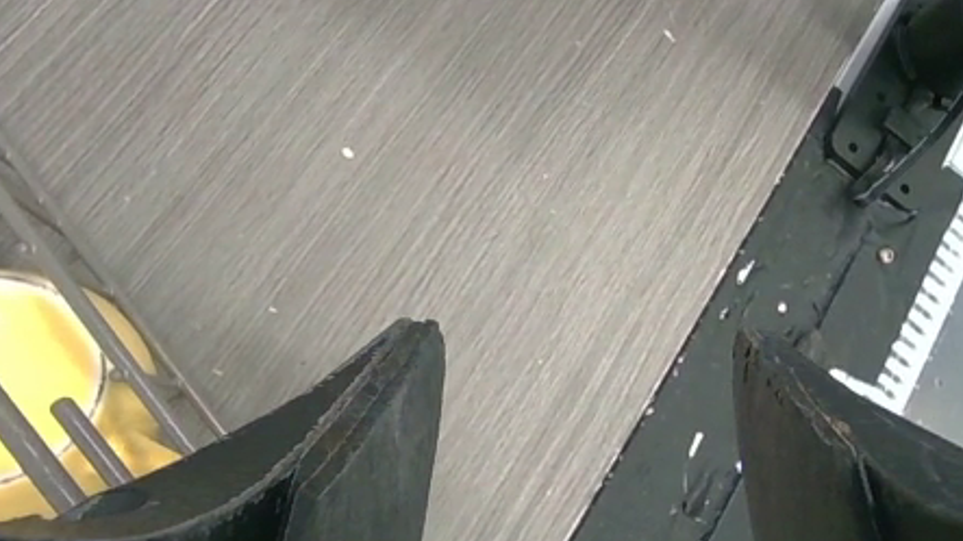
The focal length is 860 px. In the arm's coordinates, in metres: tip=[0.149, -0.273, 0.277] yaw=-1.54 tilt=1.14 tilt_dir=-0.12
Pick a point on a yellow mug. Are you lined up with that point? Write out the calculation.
Yellow mug: at (16, 318)
Where the gripper would land, going straight down: (416, 402)
Offset right in the picture: about -0.121 m
Offset up in the picture: about 0.014 m
Picture right, in the arm's axes = (cos(yaw), sin(yaw)) = (cos(-1.54), sin(-1.54)) = (0.031, -1.000)
Picture up, in the arm's axes = (-sin(yaw), cos(yaw)) = (1.000, 0.031)
Move = offset right * picture right + offset up * picture up = -0.121 * (0.031, -1.000) + 0.014 * (1.000, 0.031) = (0.010, 0.121) m
New position = tip + move = (0.149, -0.273) + (0.010, 0.121) = (0.159, -0.152) m
Length of the move = sqrt(0.010^2 + 0.121^2) = 0.121 m
Lined up (within 0.02 m)? 0.121 >= 0.02, so no
